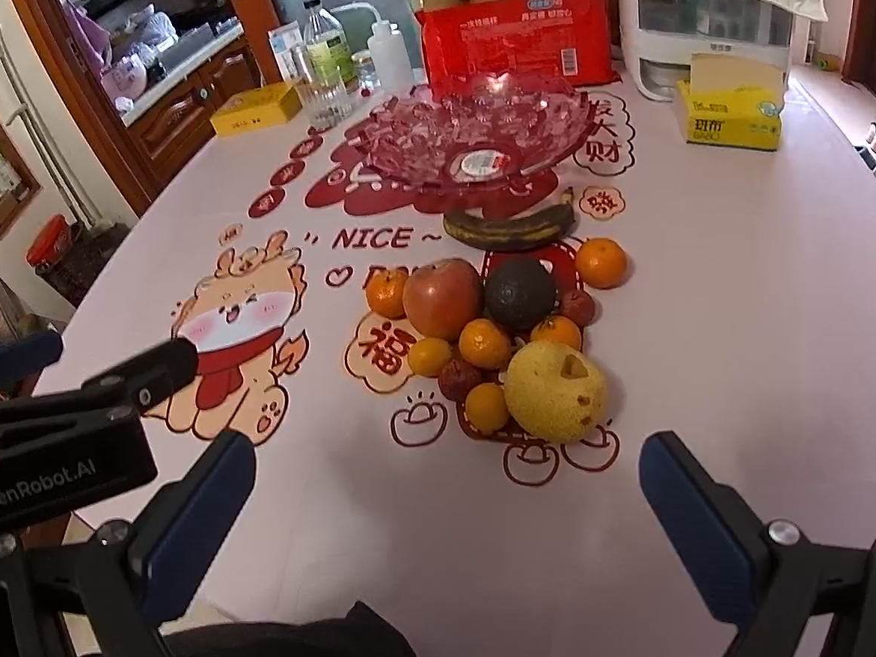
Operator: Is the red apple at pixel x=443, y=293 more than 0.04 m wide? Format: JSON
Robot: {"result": true}
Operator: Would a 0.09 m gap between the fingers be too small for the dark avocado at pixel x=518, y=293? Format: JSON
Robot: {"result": false}
